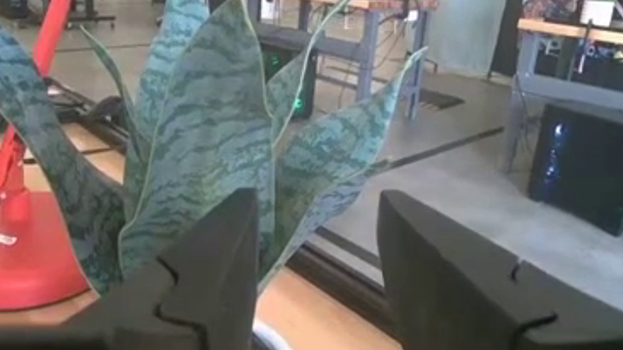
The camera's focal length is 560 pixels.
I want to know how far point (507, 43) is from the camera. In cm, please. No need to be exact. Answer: ~477 centimetres
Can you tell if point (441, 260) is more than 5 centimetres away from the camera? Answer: yes
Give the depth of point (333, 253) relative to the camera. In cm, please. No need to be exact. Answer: ~48 centimetres
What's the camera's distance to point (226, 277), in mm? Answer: ~70 millimetres
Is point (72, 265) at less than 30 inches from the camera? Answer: yes
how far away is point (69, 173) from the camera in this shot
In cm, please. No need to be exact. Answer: ~21 centimetres
